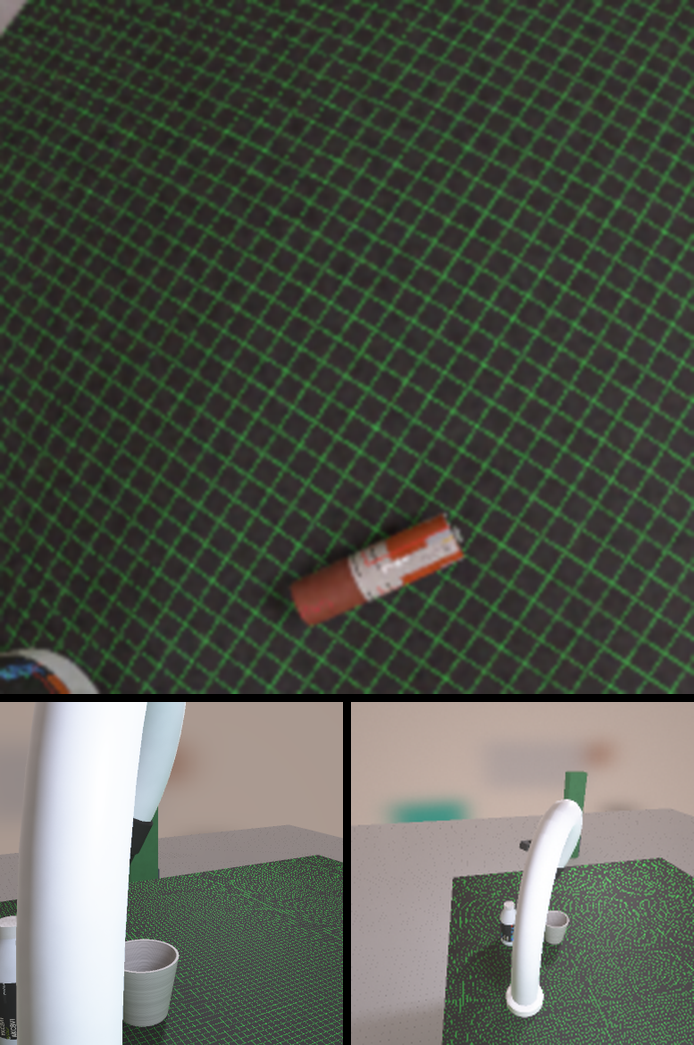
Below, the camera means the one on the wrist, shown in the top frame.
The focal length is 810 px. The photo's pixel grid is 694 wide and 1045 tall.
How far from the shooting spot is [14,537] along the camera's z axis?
0.852 feet

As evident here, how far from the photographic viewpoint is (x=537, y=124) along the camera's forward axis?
0.258 meters

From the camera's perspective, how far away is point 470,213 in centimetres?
25.5

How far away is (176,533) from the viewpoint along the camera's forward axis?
249 millimetres

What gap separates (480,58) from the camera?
0.876 ft

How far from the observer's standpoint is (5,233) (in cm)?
28.8

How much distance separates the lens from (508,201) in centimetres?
25.3

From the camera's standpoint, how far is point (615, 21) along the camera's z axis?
0.859 ft
